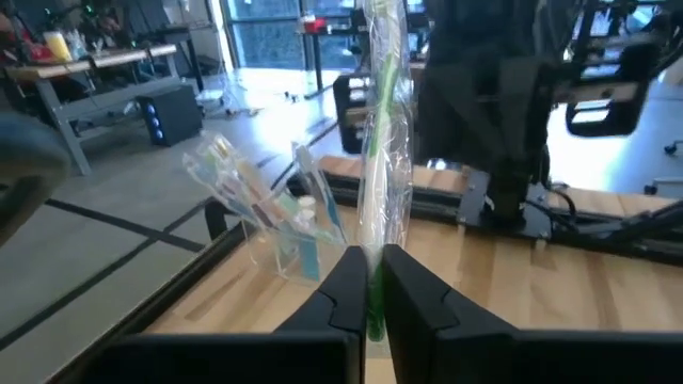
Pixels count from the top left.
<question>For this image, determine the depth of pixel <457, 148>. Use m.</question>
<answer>0.205 meters or so.</answer>
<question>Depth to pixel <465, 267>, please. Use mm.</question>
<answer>454 millimeters or so.</answer>
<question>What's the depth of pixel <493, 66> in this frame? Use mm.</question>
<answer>About 191 millimeters from the camera.</answer>
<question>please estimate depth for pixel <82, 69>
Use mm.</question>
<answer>2747 millimeters.</answer>
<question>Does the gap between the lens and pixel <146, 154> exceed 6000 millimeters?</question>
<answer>no</answer>
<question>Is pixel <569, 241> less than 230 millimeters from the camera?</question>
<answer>no</answer>
